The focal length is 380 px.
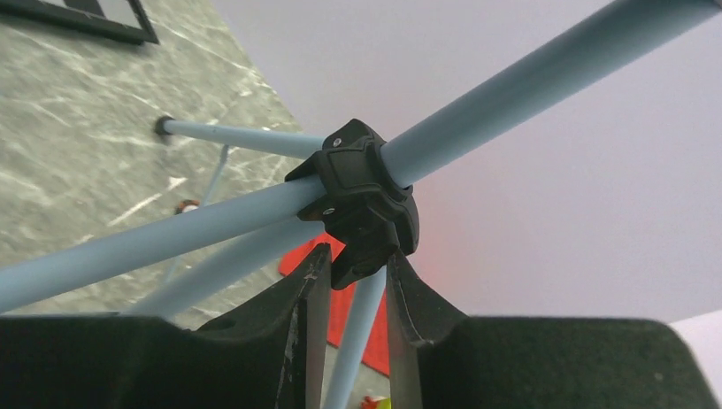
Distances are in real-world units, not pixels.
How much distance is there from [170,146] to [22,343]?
412 millimetres

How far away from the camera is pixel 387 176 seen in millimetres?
139

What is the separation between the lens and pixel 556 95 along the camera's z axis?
0.118 m

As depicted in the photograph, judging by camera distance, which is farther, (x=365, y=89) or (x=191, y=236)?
(x=365, y=89)

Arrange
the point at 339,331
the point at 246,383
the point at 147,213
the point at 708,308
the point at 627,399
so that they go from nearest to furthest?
the point at 627,399, the point at 246,383, the point at 147,213, the point at 339,331, the point at 708,308

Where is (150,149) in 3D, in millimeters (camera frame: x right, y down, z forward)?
(-207, -55, 383)

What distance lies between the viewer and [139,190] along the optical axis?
0.351 metres

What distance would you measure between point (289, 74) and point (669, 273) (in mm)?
687

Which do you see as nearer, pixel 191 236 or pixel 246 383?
pixel 246 383

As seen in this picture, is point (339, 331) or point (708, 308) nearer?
point (339, 331)

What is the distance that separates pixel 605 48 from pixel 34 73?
16.05 inches

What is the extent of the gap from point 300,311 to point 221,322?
17 millimetres

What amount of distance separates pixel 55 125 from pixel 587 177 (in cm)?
64.7

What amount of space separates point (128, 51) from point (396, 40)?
1.129 ft

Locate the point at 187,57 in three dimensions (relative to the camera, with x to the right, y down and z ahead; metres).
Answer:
(-0.219, -0.186, 0.489)

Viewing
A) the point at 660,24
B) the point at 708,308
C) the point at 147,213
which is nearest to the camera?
the point at 660,24

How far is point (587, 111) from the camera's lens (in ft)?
1.758

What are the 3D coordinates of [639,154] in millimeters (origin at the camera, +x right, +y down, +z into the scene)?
(403, -73, 538)

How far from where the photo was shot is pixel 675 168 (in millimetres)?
532

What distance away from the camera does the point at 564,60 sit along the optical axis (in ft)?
0.373

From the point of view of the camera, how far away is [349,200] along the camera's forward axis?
131mm

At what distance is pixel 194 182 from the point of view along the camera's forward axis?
40.7 centimetres

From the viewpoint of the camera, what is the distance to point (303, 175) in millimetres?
138
